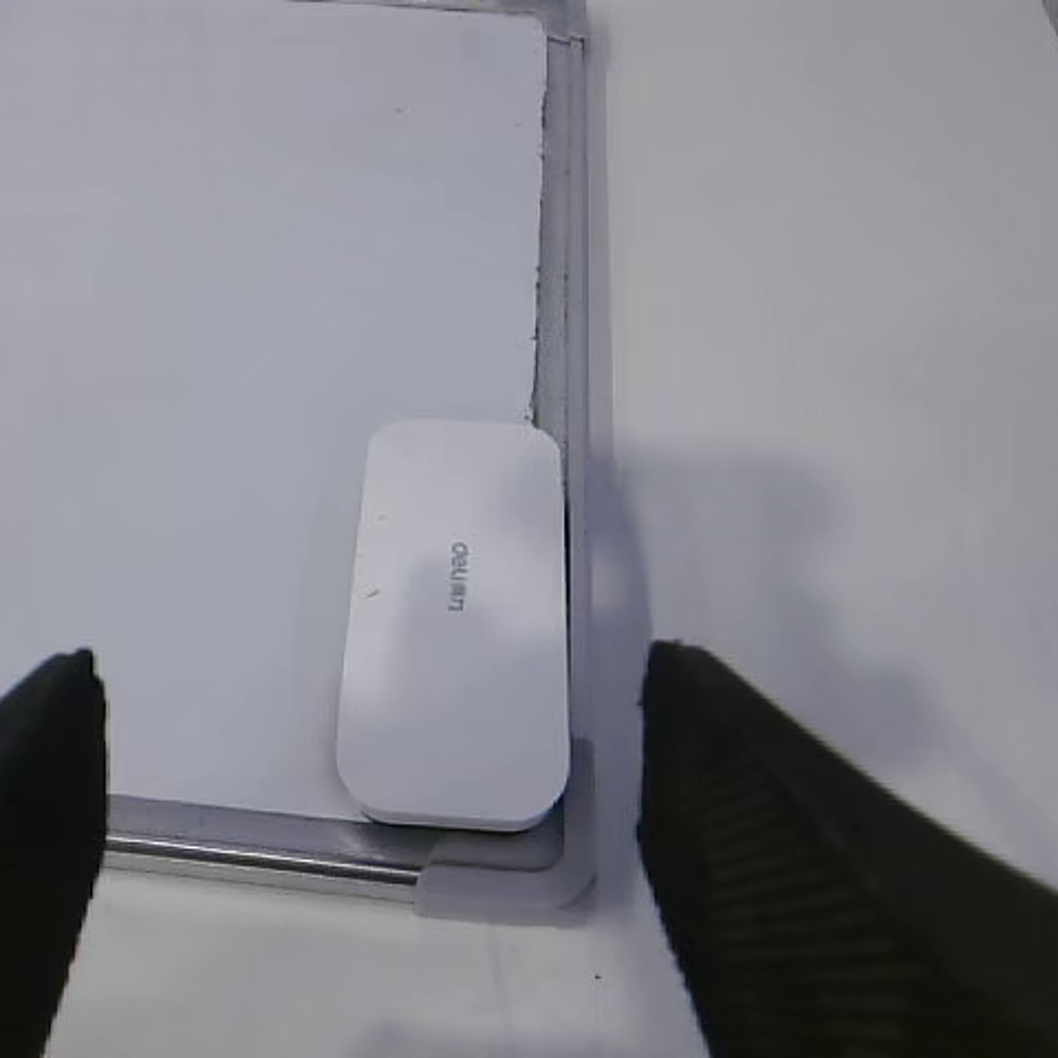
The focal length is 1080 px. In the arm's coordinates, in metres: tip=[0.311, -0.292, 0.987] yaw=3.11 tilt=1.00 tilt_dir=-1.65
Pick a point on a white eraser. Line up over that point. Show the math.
White eraser: at (461, 624)
Going straight down, the gripper lands at: (298, 991)
Error right in the image ≈ 0.042 m
Error up in the image ≈ 0.087 m
Image right, in the arm's axes = (cos(yaw), sin(yaw)) = (cos(3.11), sin(3.11)) = (-1.000, 0.032)
Image up, in the arm's axes = (-sin(yaw), cos(yaw)) = (-0.032, -1.000)
Move = error right × image right + error up × image up = 0.042 × (-1.000, 0.032) + 0.087 × (-0.032, -1.000) = (-0.045, -0.086) m
New position = tip + move = (0.311, -0.292) + (-0.045, -0.086) = (0.266, -0.378) m
Distance to move = √((-0.045)² + (-0.086)²) = 0.097 m
Lined up to begin with (within 0.02 m)? 0.097 ≥ 0.02, so no
